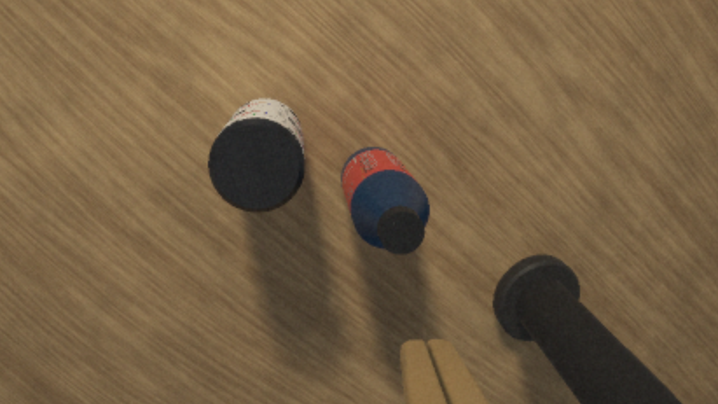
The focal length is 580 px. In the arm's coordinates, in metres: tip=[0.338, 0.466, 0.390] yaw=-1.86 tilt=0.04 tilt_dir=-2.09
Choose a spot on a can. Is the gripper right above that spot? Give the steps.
Can: pixel (259, 156)
Where the gripper would land: (328, 114)
Gap right in the picture ≈ -0.053 m
Gap up in the picture ≈ -0.013 m
Picture right, in the arm's axes = (cos(yaw), sin(yaw)) = (cos(-1.86), sin(-1.86)) = (-0.285, -0.958)
Picture up, in the arm's axes = (-sin(yaw), cos(yaw)) = (0.958, -0.285)
Move = gap right × picture right + gap up × picture up = -0.053 × (-0.285, -0.958) + (-0.013) × (0.958, -0.285) = (0.003, 0.054) m
New position = tip + move = (0.338, 0.466) + (0.003, 0.054) = (0.341, 0.520) m
Distance to move = √(0.003² + 0.054²) = 0.054 m
Lined up (within 0.02 m)? 0.054 ≥ 0.02, so no
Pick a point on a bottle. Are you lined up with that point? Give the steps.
Bottle: pixel (385, 200)
Where the gripper would land: (328, 114)
Gap right in the picture ≈ 0.033 m
Gap up in the picture ≈ -0.040 m
Picture right, in the arm's axes = (cos(yaw), sin(yaw)) = (cos(-1.86), sin(-1.86)) = (-0.285, -0.958)
Picture up, in the arm's axes = (-sin(yaw), cos(yaw)) = (0.958, -0.285)
Move = gap right × picture right + gap up × picture up = 0.033 × (-0.285, -0.958) + (-0.040) × (0.958, -0.285) = (-0.048, -0.020) m
New position = tip + move = (0.338, 0.466) + (-0.048, -0.020) = (0.290, 0.446) m
Distance to move = √((-0.048)² + (-0.020)²) = 0.052 m
Lined up (within 0.02 m)? 0.052 ≥ 0.02, so no
